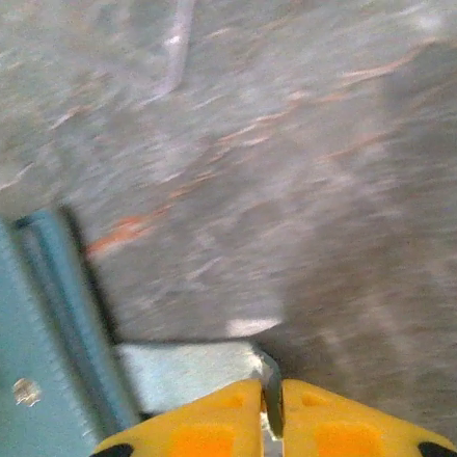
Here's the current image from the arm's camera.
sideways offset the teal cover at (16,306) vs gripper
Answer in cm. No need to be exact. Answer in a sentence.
To be in line with the teal cover at (16,306), the fingertips should slide 7 cm left.
